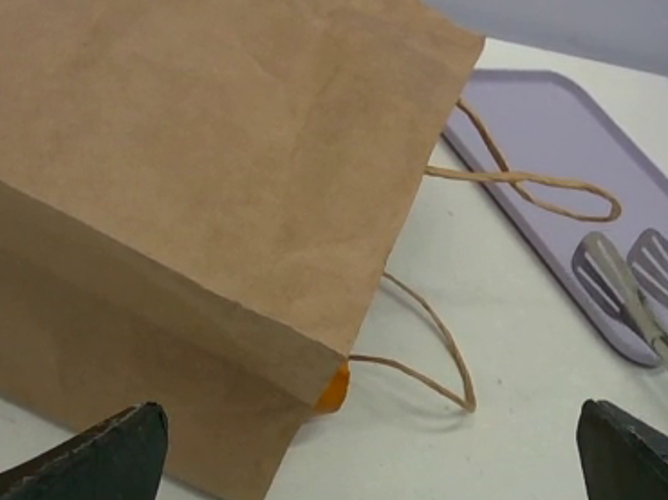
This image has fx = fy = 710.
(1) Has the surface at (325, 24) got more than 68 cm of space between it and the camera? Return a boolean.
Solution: False
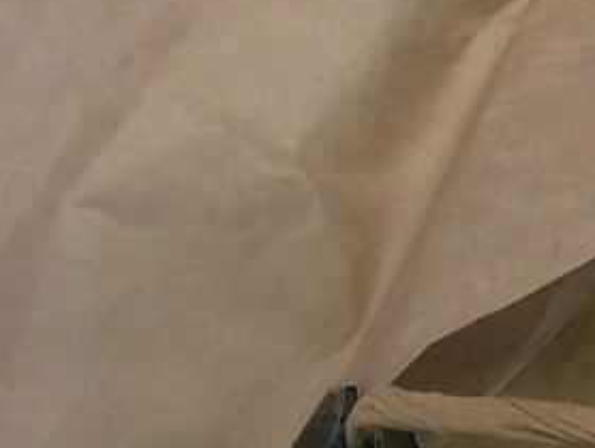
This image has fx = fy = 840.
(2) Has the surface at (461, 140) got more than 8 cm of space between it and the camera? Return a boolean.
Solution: True
